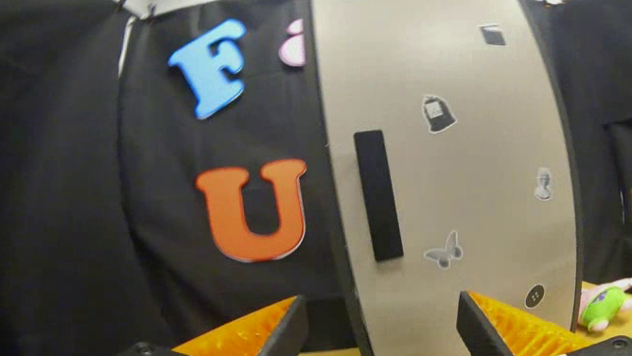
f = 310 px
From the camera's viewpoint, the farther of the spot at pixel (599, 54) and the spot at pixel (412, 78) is the spot at pixel (599, 54).
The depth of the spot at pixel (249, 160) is 0.81 m.
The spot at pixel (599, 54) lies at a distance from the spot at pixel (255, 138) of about 1.26 m.
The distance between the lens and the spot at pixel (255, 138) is 0.82 m.
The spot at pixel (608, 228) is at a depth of 0.72 m.
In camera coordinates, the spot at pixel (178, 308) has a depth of 0.75 m.
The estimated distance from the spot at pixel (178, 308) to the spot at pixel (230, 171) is 0.48 m.
